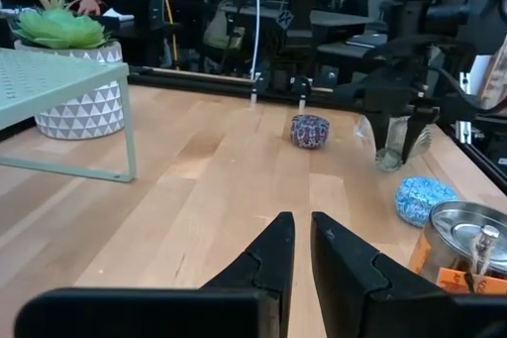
Can you tell how far the white patterned pot is from the camera? Tell me briefly. 46.5 cm, roughly.
For a two-finger grasp, how wide is the small purple patterned holder at 310,126? Tell me briefly. The small purple patterned holder at 310,126: about 5.7 cm.
Tell me how far into the scene the small purple patterned holder at 310,126 sits, measured from the camera. Tell me briefly. 51.0 cm.
